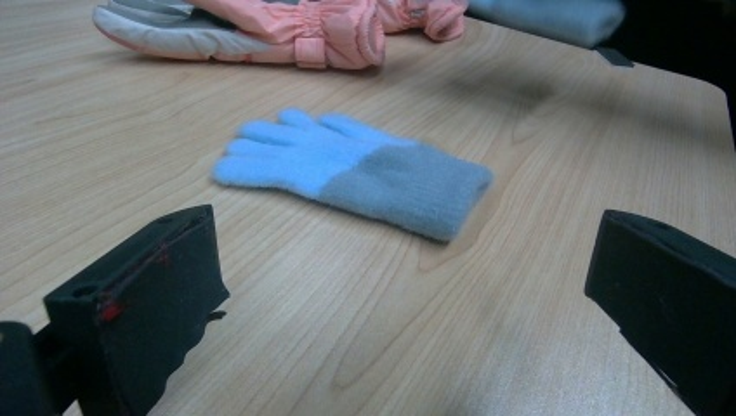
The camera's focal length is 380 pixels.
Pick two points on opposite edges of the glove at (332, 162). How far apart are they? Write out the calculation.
True size ≈ 13.2 cm
Opposite edges: (238, 138), (476, 200)
Size in pixels = √((476 − 238)² + (200 − 138)²) = 246 px
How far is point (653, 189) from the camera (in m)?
0.22
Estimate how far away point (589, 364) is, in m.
0.13
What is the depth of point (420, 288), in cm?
15.2
